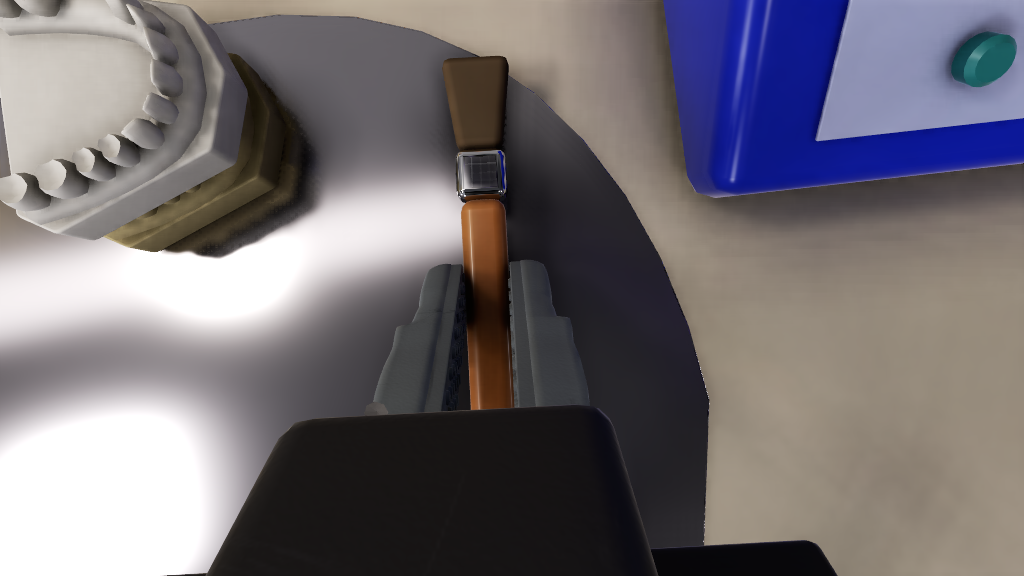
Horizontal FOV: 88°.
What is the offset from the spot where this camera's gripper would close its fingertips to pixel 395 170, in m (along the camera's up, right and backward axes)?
(0.041, -0.033, -0.018)

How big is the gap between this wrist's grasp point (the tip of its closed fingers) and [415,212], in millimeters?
40

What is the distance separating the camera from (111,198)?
0.14 m

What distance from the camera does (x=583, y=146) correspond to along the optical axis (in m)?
0.19

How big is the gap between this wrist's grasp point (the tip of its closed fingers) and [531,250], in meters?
0.03

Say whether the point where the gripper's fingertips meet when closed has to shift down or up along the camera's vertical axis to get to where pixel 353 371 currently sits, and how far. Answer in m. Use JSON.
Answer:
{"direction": "down", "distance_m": 0.029}

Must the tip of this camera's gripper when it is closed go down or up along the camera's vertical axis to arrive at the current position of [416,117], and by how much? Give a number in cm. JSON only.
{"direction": "up", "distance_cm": 6.0}

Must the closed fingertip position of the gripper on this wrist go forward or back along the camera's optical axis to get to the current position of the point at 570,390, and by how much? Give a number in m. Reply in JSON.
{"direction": "back", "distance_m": 0.065}

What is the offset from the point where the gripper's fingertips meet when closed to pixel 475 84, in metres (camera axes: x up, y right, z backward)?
(0.063, -0.004, 0.002)

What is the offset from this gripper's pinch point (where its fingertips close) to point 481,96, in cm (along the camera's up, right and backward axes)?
(5.9, -0.2, 0.2)

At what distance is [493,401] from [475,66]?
104 millimetres

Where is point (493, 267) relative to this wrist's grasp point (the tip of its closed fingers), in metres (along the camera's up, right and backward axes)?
(0.006, 0.002, 0.007)

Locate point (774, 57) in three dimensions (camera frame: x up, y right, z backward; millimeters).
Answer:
(57, 65, -131)

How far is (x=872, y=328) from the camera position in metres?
0.18

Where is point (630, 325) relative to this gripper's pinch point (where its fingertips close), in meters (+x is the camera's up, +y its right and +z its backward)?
(-0.013, 0.048, -0.015)

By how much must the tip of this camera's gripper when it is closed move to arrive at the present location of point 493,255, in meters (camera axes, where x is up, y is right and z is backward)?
(0.009, 0.002, 0.007)

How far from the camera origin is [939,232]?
7.34 inches

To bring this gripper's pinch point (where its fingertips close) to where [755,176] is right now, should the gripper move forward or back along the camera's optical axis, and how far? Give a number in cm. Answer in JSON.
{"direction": "back", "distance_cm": 2.0}
